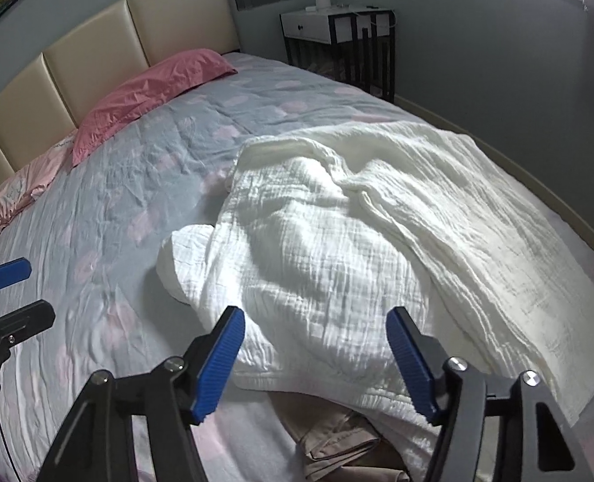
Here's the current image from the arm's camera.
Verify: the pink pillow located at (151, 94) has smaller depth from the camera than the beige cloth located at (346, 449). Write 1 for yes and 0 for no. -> 0
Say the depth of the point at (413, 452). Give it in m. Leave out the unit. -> 0.150
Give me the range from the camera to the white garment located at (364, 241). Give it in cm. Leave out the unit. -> 25.0
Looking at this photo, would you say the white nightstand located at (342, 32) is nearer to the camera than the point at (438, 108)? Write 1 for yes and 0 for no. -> 1
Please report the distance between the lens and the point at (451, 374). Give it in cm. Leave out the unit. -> 6.6
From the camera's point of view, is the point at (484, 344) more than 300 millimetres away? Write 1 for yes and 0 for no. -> 0
